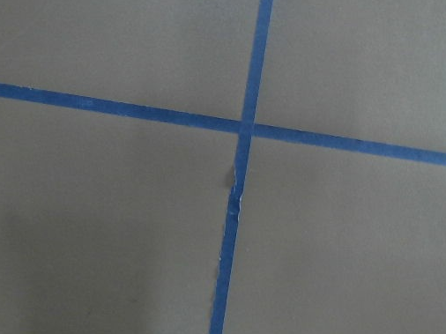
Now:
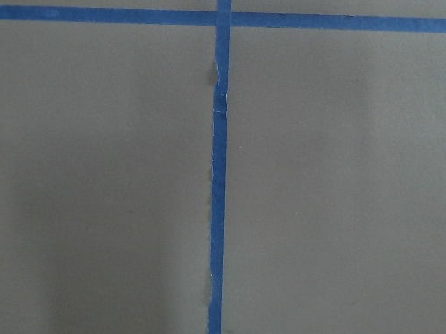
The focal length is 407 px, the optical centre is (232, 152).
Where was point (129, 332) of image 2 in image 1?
out of view
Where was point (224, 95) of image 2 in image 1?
[238, 198]
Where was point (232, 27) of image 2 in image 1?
[253, 137]
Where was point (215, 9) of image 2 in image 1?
[239, 118]
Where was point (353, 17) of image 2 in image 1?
[363, 141]
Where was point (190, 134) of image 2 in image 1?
[202, 232]
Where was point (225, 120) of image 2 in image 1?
[236, 222]
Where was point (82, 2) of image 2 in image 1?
[117, 96]
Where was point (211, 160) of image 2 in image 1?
[219, 259]
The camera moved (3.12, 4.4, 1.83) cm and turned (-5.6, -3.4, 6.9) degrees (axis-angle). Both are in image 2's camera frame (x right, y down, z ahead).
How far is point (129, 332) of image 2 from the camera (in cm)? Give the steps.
In image 1: out of view, so can't triangulate
Depth ≈ 29.8 cm
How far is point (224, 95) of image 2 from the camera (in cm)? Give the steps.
In image 1: (238, 198)
Lens distortion: small
Without the rotation = (238, 198) rotated by (5.6, 3.4, -6.9) degrees = (265, 156)
Disparity in y = 156 - 95 = 61 px
Pixels from centre = 156 - 152 = 4 px
Depth = (focal length * move down - pixels from centre * move ahead) / disparity = (407 * 4.4 - 4 * 1.83) / 61 = (1790.8 - 7.32) / 61 = 1783.48 / 61 = 29.2 cm
